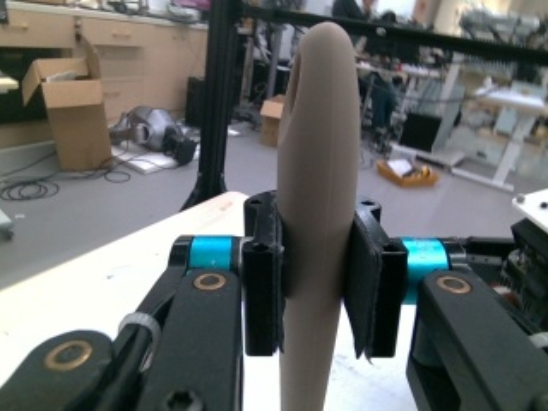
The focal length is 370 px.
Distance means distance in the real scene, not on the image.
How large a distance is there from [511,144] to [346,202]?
3546mm

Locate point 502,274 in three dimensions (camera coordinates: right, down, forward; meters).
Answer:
(0.187, 0.057, 0.302)

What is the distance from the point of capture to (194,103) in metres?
3.175

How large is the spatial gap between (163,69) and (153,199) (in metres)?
1.498

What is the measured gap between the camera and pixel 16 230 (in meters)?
1.566

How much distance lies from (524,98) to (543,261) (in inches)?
136.54

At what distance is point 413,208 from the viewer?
2442 mm

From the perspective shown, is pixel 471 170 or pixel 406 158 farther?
pixel 471 170

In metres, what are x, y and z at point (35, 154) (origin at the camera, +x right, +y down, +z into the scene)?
(-1.469, -0.311, 2.267)

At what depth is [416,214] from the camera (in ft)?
7.670

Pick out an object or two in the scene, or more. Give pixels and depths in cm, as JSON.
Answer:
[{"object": "handle", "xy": [317, 196], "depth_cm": 8.6}]

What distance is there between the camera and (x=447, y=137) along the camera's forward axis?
3.557 meters

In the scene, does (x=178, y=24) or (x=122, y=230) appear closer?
(x=122, y=230)

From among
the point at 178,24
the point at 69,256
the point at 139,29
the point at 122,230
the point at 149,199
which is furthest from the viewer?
the point at 178,24

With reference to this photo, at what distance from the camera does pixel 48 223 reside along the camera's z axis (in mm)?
1651

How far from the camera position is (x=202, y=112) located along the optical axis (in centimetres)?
143.6

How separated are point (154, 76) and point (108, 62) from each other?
16.43 inches

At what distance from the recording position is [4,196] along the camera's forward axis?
1797mm
